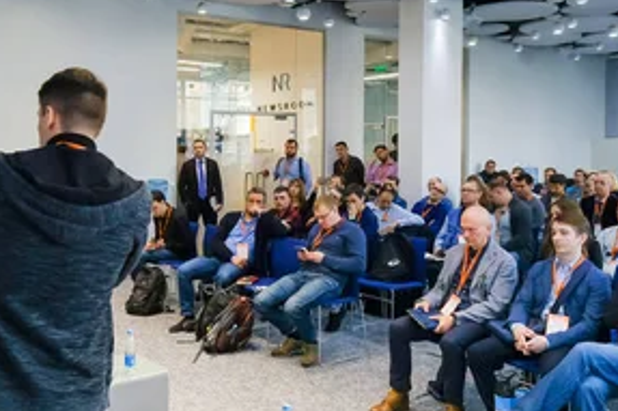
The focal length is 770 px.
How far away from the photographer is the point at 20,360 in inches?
61.9

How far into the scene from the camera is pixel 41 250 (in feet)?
5.25

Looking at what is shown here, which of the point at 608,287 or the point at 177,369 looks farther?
the point at 177,369

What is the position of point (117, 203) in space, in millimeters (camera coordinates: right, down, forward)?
(-425, -5, 1673)

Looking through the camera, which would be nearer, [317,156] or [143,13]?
[143,13]

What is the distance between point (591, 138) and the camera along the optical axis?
56.6 ft

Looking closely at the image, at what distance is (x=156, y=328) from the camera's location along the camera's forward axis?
6.83 meters

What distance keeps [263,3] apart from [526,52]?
23.7 feet

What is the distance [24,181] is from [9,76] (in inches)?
313

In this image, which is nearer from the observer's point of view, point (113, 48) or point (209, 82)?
point (113, 48)

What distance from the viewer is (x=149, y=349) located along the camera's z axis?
19.8 feet

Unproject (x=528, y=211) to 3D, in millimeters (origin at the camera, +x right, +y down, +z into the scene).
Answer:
(2037, 76, 7430)

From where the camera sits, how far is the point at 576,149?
16.9 meters

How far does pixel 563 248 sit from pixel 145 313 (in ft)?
14.4

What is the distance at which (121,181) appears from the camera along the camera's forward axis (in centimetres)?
173

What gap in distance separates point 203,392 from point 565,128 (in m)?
13.4

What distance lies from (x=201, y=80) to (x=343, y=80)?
9.88 ft

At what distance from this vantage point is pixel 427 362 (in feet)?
19.2

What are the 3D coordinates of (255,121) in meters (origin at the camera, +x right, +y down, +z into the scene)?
(-0.91, -1.37, 12.73)

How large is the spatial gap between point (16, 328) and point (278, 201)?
6.17m

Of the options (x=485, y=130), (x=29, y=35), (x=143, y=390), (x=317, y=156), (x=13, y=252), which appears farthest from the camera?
(x=485, y=130)

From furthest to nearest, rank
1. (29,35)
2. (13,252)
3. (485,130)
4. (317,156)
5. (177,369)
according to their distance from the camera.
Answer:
(485,130) > (317,156) > (29,35) > (177,369) > (13,252)

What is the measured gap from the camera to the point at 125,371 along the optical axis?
402 centimetres
